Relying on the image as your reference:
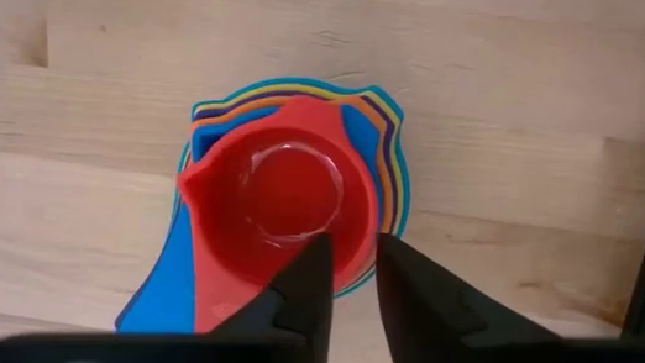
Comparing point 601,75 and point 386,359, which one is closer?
point 601,75

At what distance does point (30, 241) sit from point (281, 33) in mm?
176

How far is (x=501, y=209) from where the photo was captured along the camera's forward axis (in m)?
0.20

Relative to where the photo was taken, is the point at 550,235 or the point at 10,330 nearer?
the point at 550,235

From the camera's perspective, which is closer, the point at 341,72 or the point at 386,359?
the point at 341,72

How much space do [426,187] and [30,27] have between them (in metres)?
0.21

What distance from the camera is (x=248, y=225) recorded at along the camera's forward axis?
0.453 ft

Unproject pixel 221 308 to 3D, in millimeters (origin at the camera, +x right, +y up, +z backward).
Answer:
(-31, -39, -123)

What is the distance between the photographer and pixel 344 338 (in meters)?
0.22

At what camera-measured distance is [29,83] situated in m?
0.20

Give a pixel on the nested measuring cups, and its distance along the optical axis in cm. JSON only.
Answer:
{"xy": [289, 210], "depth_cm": 13.8}

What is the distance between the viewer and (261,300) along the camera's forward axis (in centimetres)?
6.6

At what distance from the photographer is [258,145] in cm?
12.9

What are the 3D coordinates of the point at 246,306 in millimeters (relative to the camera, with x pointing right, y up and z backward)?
(-12, -20, -65)

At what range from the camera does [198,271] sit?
4.86 inches

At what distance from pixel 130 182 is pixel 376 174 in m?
0.14

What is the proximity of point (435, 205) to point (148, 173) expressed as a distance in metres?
0.15

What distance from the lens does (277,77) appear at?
191 millimetres
